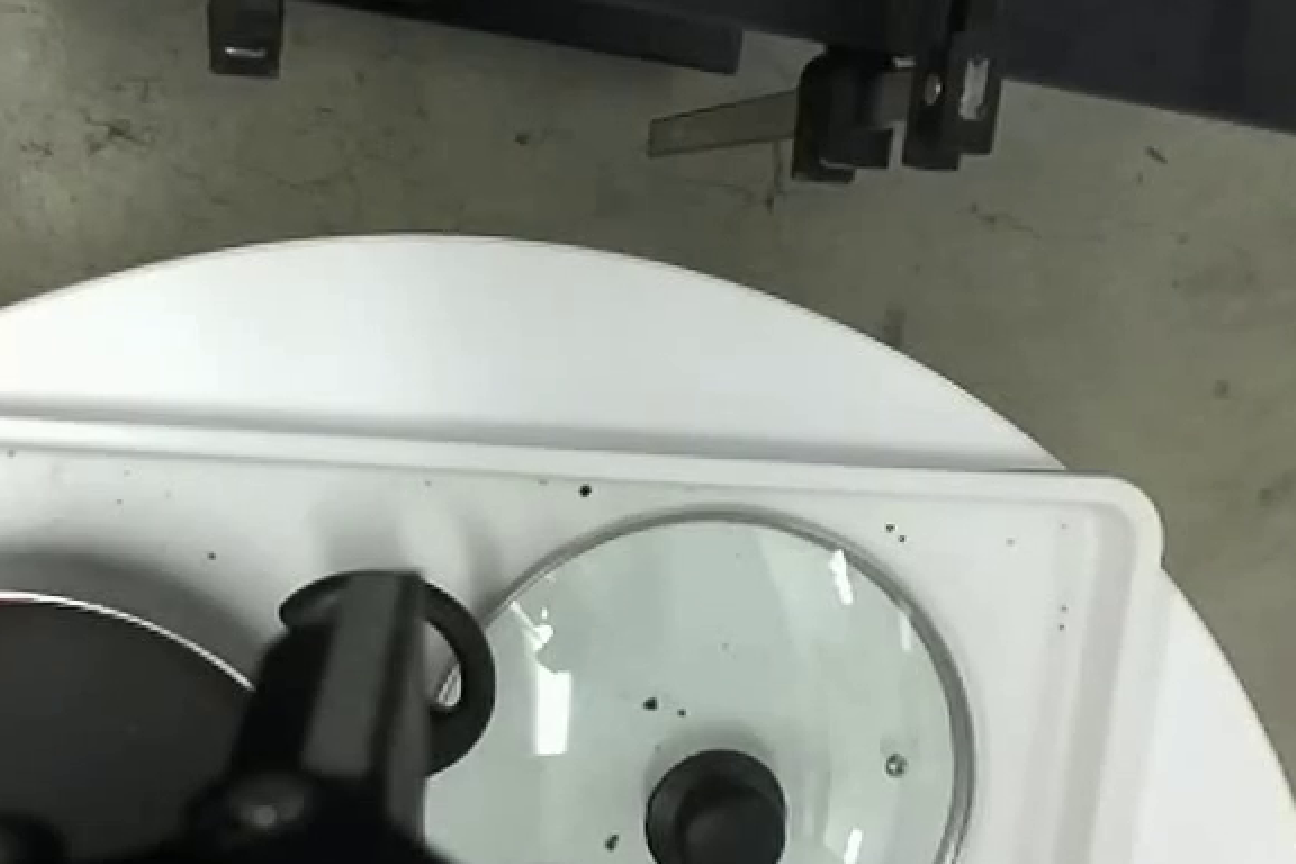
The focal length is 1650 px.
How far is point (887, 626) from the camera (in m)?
0.708
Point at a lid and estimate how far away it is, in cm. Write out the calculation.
Position in the image: (721, 763)
Edge pixels: (486, 634), (956, 845)
Size in pixels = √((956 - 486)² + (845 - 634)²) = 515 px
Real size ≈ 23.3 cm
Depth = focal length × real size / size in pixels = 1650 × 23.3 / 515 = 74.7 cm
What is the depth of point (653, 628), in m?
0.691
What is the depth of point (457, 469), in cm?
66.6
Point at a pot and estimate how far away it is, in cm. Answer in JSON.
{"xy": [10, 685], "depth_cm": 65.6}
